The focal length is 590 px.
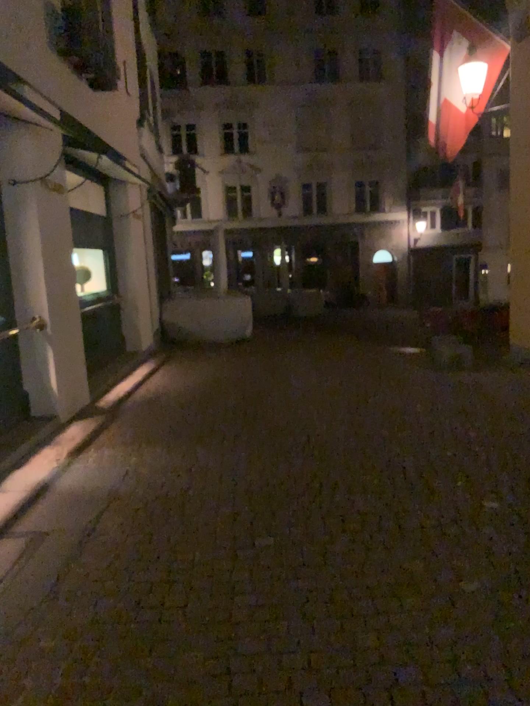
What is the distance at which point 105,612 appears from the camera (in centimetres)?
255

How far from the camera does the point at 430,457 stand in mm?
4359

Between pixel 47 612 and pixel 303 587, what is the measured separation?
3.70ft

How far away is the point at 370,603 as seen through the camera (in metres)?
2.57

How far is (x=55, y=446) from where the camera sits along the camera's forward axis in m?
4.82

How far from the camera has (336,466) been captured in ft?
14.0

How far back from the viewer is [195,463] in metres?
4.45

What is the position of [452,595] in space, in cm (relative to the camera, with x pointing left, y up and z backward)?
(-83, -110, -260)

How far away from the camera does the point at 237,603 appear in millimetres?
2609

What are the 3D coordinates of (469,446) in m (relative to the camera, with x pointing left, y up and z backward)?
(-1.58, -0.78, -4.56)

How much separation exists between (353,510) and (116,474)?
1.71 metres

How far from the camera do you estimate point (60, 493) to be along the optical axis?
384 centimetres

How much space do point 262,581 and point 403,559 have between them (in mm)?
710

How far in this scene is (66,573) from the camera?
112 inches

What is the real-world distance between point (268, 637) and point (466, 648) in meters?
0.77

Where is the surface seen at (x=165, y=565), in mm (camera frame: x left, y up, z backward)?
(487, -1093, -2941)
